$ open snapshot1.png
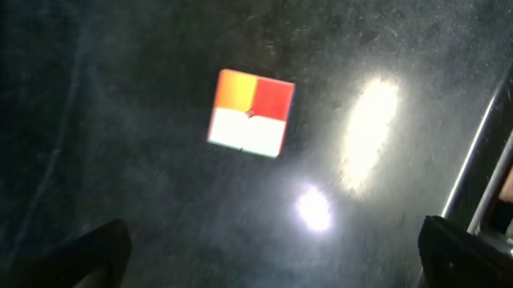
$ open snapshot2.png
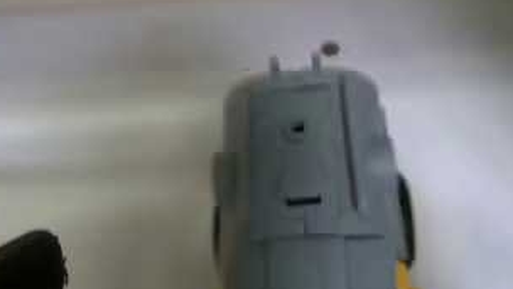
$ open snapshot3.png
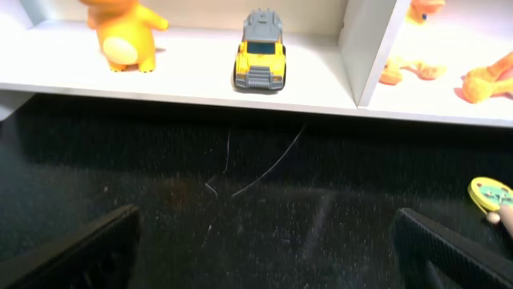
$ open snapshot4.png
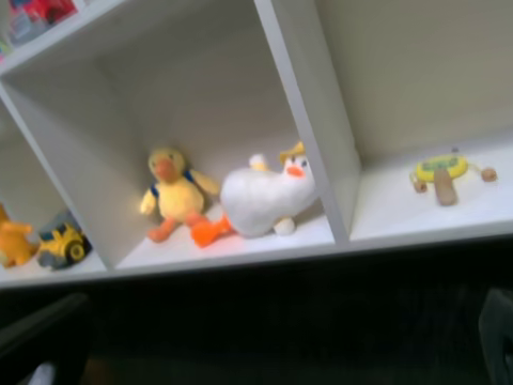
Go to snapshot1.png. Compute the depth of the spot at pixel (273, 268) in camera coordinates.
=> Roughly 9.9 inches.
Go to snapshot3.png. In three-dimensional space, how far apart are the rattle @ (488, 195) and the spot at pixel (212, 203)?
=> Roughly 14.0 inches.
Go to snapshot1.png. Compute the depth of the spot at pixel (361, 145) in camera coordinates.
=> Roughly 8.7 inches.
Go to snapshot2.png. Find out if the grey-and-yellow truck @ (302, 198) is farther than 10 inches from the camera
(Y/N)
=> N.
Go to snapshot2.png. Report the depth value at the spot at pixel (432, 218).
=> Roughly 7.6 inches.
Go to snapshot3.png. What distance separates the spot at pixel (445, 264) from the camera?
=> Roughly 2.8 inches.
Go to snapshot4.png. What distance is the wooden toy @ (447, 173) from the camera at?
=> Roughly 13.6 inches.
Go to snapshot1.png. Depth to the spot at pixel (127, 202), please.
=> Roughly 10.1 inches.
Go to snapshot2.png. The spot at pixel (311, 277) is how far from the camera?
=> Roughly 4.8 inches.
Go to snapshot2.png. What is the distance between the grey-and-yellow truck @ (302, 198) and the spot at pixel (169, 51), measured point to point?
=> Roughly 5.4 inches.
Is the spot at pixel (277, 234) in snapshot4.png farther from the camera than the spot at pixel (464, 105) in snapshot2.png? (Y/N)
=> Y.
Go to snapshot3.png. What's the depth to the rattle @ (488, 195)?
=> Roughly 13.0 inches.
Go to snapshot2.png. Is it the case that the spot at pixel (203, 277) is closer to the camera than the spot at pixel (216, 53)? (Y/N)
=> Y.
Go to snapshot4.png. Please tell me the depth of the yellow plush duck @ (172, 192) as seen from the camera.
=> Roughly 19.2 inches.
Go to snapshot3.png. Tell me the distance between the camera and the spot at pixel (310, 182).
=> Roughly 13.7 inches.
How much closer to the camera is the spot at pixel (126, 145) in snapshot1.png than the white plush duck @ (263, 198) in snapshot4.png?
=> 4.4 inches.
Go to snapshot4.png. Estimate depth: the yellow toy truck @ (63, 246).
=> Roughly 20.2 inches.
